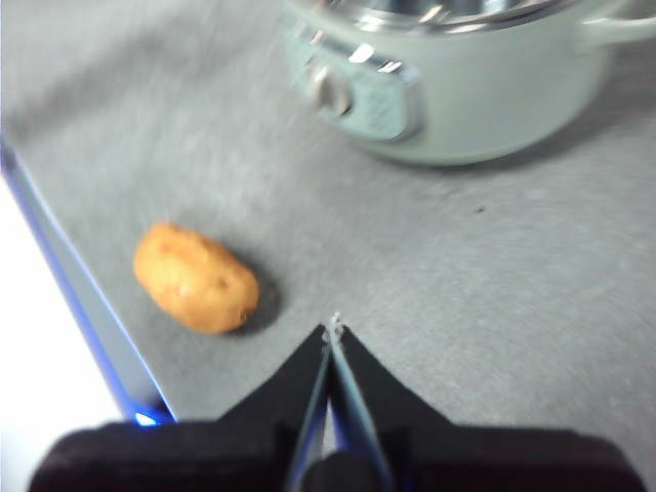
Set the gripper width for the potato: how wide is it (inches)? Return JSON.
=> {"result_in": 2.3}
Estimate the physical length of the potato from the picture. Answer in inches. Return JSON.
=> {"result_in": 3.7}
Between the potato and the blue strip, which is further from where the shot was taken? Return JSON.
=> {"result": "blue strip"}
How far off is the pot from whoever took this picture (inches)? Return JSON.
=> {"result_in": 10.9}
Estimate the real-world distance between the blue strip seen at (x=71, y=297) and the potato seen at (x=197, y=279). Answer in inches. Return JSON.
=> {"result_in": 5.5}
